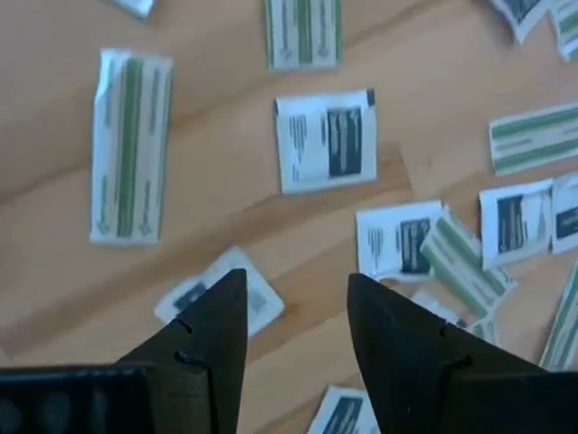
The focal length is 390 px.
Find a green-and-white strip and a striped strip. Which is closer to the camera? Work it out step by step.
Green-and-white strip: pixel (537, 138), depth ≈ 24.3 cm
Striped strip: pixel (134, 70), depth ≈ 17.8 cm
Comparison: 17.8 < 24.3
Answer: striped strip
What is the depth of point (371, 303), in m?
0.088
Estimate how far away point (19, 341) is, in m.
0.194
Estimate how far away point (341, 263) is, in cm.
22.9
